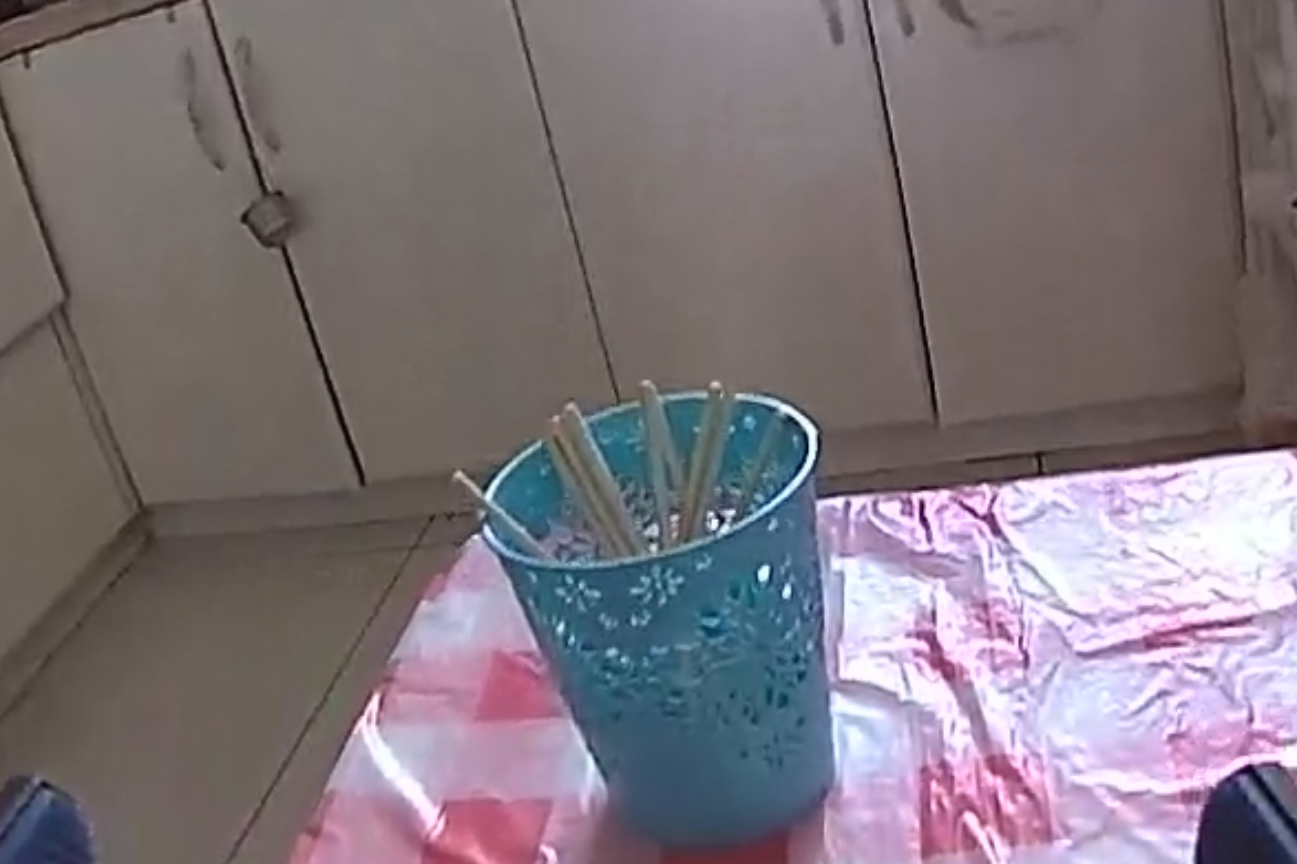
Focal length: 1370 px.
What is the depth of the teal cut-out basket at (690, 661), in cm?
52.9
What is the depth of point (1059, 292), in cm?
144.2
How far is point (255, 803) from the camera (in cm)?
132.4
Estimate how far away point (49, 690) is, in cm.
160.1
